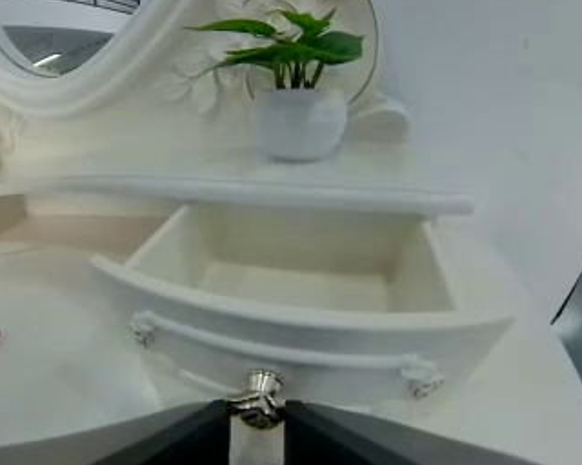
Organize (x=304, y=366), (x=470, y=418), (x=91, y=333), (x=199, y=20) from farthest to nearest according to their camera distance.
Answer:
(x=199, y=20) → (x=91, y=333) → (x=470, y=418) → (x=304, y=366)

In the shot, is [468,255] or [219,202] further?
[468,255]

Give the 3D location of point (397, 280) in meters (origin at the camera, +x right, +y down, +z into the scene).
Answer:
(0.069, 0.030, 0.172)

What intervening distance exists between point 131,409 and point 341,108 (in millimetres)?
209

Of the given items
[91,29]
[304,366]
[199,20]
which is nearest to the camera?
[304,366]

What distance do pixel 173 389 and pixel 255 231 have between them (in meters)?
0.108

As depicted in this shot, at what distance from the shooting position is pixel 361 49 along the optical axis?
0.151 metres

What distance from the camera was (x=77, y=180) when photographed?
0.166 m

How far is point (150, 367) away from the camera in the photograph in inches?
5.56

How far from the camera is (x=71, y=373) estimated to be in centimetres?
12.7

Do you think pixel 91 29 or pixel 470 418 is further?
pixel 91 29

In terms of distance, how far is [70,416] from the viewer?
103 millimetres

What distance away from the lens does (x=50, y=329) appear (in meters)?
0.153

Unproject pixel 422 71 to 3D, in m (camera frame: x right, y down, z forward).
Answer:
(0.118, -0.143, 0.221)

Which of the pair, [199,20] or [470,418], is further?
[199,20]

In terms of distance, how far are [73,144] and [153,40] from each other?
17.8 cm

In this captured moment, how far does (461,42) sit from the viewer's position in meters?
0.204

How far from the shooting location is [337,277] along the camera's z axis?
0.617 feet

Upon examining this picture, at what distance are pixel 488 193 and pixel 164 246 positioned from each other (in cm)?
30.6

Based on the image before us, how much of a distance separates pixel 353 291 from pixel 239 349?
0.345ft

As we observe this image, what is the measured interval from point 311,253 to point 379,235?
0.044 meters

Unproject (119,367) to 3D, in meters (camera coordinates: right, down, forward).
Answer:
(-0.106, 0.083, 0.137)

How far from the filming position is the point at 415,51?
0.214 metres
